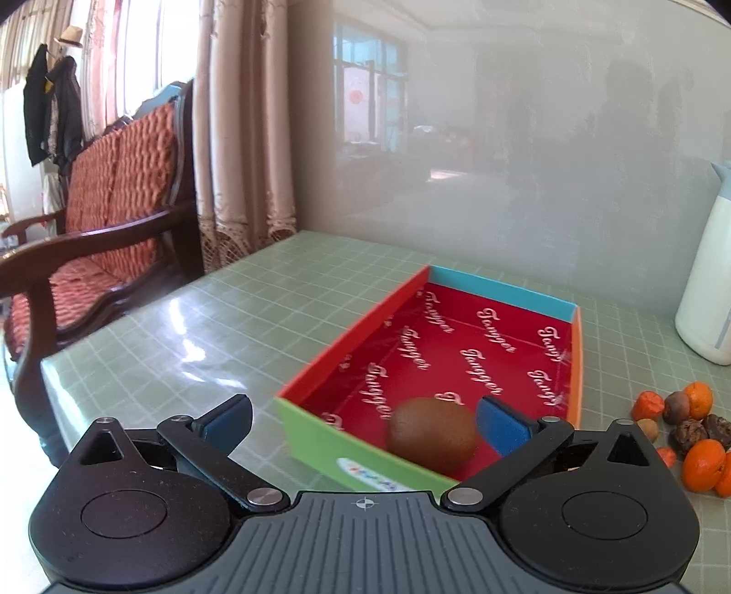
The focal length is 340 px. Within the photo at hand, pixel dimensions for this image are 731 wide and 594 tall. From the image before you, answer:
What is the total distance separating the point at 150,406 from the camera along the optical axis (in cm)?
24.4

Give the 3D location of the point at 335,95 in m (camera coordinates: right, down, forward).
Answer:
(-0.056, -0.422, 0.556)

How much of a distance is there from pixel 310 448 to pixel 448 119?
522 mm

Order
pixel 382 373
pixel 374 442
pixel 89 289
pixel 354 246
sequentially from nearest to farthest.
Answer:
pixel 374 442 < pixel 382 373 < pixel 354 246 < pixel 89 289

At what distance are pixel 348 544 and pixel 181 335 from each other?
0.355 meters

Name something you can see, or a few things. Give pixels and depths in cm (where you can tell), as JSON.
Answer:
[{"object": "windows", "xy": [139, 59]}, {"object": "box", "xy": [315, 439], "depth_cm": 18.0}, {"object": "tabletop", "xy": [183, 338], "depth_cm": 33.4}, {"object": "glossy wall", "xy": [503, 160], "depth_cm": 46.5}]

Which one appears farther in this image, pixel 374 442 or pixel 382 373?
pixel 382 373

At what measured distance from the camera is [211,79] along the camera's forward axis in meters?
0.490

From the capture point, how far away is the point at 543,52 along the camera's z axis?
34.5 cm

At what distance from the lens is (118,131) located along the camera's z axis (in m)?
0.851

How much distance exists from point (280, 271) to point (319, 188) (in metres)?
0.265

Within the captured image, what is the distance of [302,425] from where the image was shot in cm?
18.1

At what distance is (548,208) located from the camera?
0.458 metres

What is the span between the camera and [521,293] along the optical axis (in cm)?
31.9

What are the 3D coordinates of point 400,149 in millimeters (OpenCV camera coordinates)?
(63, -291, 545)

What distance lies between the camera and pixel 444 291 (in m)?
0.365

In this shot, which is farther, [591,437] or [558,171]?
[558,171]

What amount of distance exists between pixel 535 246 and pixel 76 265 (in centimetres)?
157.0
